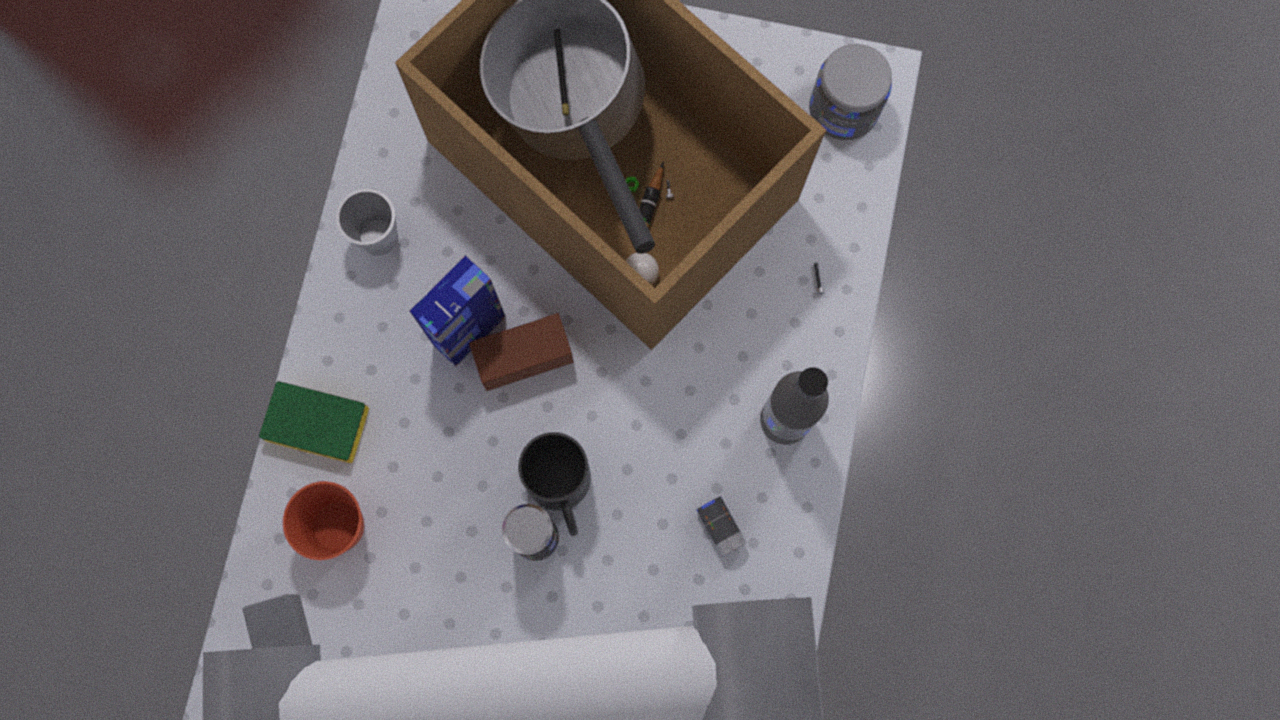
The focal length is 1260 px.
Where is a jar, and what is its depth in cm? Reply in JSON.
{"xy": [851, 91], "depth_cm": 145.6}
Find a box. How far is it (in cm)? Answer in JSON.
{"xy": [459, 310], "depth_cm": 132.7}
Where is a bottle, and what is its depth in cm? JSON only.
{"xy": [795, 406], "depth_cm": 130.1}
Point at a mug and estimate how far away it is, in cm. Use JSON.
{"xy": [555, 473], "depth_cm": 145.3}
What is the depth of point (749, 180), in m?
1.53
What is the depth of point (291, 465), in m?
1.46
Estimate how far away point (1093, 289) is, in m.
2.27
